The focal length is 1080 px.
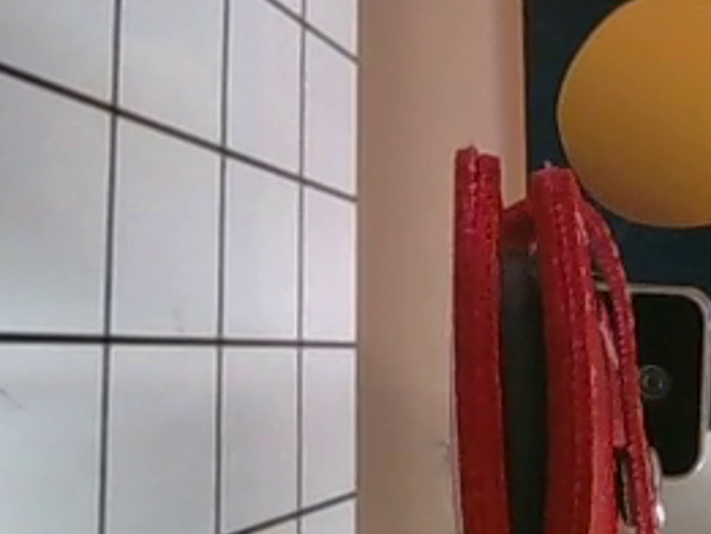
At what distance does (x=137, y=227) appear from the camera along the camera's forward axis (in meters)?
0.51

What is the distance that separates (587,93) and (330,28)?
7.62 inches

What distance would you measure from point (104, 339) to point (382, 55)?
41.2 centimetres

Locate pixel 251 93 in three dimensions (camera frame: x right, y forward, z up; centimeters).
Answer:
(-5.6, 61.5, 9.7)

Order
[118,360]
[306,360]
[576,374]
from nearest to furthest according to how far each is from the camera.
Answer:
[576,374]
[118,360]
[306,360]

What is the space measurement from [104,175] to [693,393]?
314 mm

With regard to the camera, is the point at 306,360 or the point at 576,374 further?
the point at 306,360

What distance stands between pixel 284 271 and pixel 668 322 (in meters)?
0.43

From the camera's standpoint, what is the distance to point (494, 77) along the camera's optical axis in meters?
0.80

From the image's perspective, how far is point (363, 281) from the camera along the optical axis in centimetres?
80.1

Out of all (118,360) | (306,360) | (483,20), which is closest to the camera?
(118,360)

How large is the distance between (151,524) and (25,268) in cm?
14.3

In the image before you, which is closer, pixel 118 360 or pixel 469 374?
pixel 469 374

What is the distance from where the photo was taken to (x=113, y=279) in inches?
19.18

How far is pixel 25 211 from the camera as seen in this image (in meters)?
0.43

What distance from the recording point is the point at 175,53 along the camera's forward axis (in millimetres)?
540

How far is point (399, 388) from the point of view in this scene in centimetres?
78.6

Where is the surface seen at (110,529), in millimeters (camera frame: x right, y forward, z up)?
(-102, 481, -111)

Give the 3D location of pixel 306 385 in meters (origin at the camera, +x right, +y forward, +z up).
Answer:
(-0.028, 0.673, -0.072)

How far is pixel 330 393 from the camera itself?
2.329 feet

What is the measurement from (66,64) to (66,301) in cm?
9.7

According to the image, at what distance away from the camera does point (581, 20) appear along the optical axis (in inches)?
30.65
